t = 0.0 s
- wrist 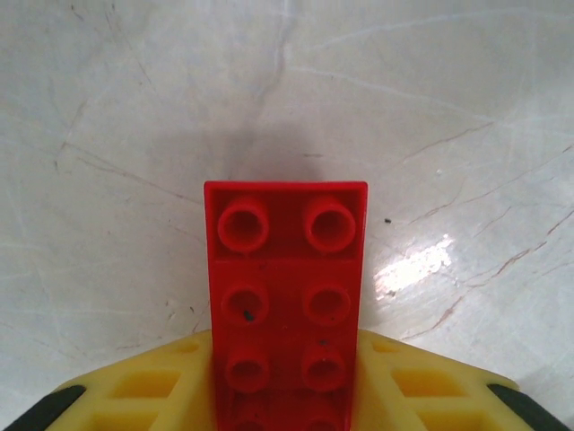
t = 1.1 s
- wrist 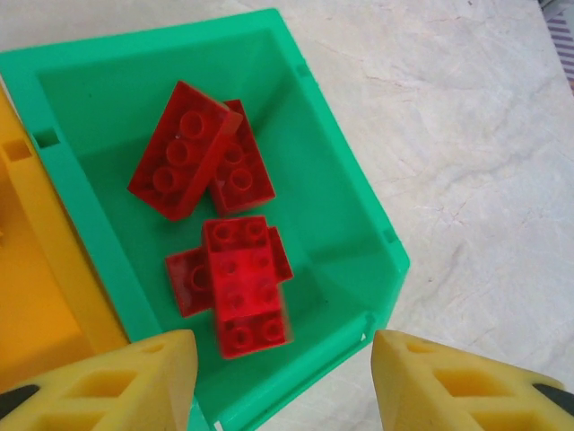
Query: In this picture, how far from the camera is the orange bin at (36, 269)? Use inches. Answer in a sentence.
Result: The camera's distance to the orange bin at (36, 269) comes out to 6.8 inches.
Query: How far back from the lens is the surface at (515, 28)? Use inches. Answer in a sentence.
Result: Judging by eye, the surface at (515, 28) is 15.0 inches from the camera.
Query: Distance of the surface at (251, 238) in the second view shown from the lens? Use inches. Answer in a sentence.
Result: Along the camera's viewing axis, the surface at (251, 238) in the second view shown is 6.8 inches out.
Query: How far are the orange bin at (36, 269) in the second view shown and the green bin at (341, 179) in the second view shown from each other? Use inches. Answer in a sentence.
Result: The real-world distance between the orange bin at (36, 269) in the second view shown and the green bin at (341, 179) in the second view shown is approximately 6.1 inches.
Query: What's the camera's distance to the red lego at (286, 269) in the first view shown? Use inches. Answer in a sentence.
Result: Relative to the camera, the red lego at (286, 269) in the first view shown sits at a depth of 2.8 inches.
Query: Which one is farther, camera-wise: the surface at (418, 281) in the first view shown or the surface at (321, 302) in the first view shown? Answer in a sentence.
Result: Between the surface at (418, 281) in the first view shown and the surface at (321, 302) in the first view shown, the one lying at greater depth is the surface at (418, 281) in the first view shown.
